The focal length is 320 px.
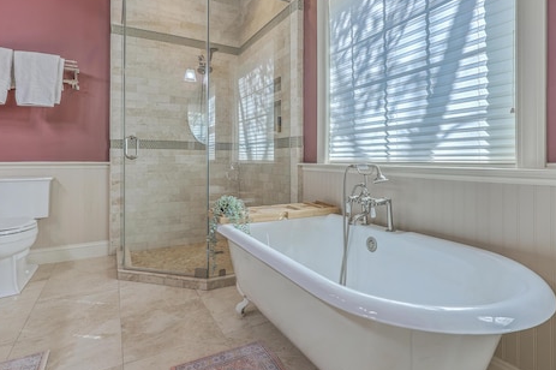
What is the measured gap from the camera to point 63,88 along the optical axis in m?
2.86

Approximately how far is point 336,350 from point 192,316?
3.83 feet

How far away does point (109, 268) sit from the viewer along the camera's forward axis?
9.18 ft

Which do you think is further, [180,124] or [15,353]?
[180,124]

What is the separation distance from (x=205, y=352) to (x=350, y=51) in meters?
1.99

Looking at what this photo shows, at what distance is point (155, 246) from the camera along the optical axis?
9.94 feet

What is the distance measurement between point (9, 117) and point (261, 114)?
2.10 m

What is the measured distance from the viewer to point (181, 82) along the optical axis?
2988 millimetres

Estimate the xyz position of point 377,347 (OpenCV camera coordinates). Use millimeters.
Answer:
(275, 441, 899)

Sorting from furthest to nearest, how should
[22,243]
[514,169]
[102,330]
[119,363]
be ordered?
[22,243], [102,330], [119,363], [514,169]

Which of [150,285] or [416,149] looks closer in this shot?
[416,149]

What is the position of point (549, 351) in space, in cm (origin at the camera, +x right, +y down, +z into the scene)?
(98, 59, 116)

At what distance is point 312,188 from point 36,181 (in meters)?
2.23

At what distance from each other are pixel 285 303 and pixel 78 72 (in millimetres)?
2842

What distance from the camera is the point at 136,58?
294 cm

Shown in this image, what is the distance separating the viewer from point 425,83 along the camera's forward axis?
1631 mm

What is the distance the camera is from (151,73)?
2.99 meters

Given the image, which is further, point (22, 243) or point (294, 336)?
point (22, 243)

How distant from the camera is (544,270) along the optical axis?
1.15 metres

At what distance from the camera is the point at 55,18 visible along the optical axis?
2812 mm

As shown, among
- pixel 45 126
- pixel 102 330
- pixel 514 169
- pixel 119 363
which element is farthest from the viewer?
pixel 45 126

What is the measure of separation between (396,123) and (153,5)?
97.4 inches

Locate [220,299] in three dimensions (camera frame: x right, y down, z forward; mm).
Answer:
(-372, 741, 2176)
